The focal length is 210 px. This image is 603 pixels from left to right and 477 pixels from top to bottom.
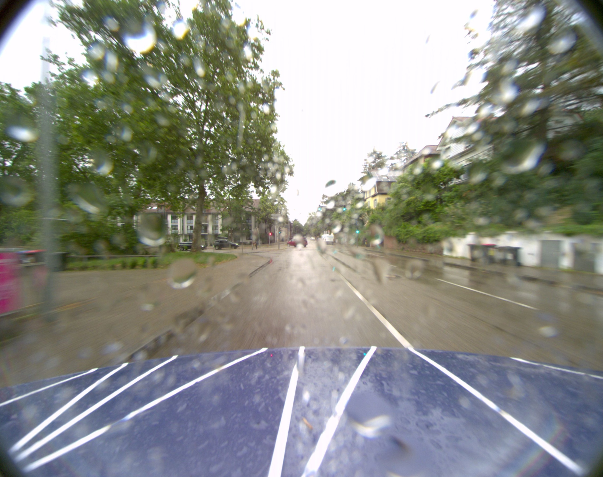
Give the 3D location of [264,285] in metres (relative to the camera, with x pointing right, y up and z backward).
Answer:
(-1.32, -1.56, -7.35)

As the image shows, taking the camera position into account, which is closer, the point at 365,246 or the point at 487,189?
the point at 487,189

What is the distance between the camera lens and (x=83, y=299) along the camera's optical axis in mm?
5530

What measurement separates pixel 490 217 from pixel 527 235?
5112 mm

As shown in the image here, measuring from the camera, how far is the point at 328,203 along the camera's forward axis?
70768mm

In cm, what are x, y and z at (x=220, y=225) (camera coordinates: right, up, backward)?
(-2193, 405, -5651)

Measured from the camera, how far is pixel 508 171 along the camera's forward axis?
11106mm

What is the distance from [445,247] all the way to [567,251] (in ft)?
22.7

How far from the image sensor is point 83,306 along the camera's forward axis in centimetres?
488

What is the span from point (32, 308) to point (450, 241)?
1911 cm

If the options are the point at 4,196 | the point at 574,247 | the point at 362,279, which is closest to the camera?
the point at 362,279

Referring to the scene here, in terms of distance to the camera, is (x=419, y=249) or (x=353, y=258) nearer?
(x=353, y=258)

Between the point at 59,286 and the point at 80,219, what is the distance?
1089 cm

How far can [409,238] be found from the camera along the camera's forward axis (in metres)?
19.8

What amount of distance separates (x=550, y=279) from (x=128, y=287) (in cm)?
1481

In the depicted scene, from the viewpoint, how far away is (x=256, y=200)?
62032mm

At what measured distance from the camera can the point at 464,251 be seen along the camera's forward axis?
13758 mm

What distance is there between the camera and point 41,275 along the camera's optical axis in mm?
3599

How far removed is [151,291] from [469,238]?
16.8 metres

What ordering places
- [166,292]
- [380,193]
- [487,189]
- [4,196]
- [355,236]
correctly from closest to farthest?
[166,292], [487,189], [4,196], [355,236], [380,193]

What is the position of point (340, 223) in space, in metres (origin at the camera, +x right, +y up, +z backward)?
(9.30, 4.12, -51.77)

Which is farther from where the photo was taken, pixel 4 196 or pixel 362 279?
pixel 4 196

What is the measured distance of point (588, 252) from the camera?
7.99 m
